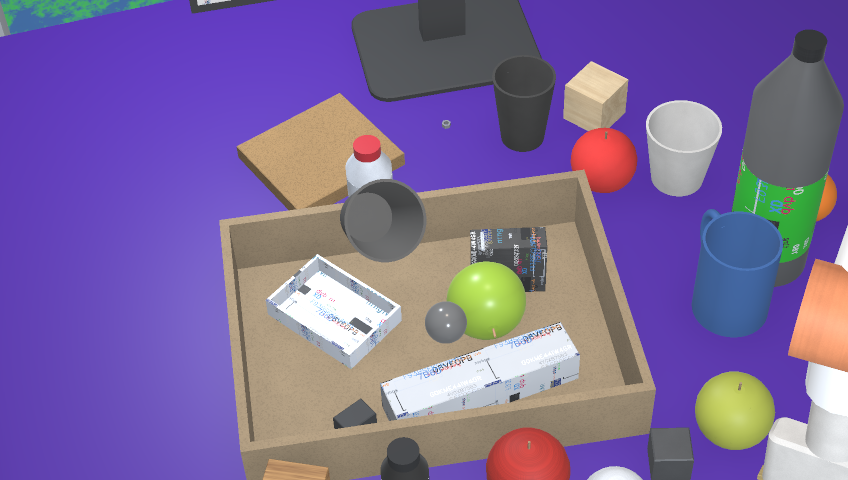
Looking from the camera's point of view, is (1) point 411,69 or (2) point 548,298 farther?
(1) point 411,69

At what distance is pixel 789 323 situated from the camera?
5.118 feet

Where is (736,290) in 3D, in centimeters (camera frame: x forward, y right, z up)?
(149.3, 31.6, -5.1)

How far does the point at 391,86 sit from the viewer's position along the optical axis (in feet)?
5.940

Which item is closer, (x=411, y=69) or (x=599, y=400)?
(x=599, y=400)

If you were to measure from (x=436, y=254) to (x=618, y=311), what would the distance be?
23.9cm

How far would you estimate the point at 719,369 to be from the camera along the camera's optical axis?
1523mm

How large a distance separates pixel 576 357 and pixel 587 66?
425 millimetres

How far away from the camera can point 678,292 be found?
159.3 centimetres

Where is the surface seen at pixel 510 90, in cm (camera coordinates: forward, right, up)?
(173.6, 10.2, 17.6)

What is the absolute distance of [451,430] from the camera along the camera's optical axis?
1414 mm

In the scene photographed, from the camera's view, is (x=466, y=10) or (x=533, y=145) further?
(x=466, y=10)

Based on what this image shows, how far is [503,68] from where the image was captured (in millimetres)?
1709

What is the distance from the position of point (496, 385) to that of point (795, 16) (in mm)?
724

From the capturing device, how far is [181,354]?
1.558 m

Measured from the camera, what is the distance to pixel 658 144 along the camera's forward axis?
5.336 ft

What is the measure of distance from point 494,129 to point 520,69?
0.284 feet
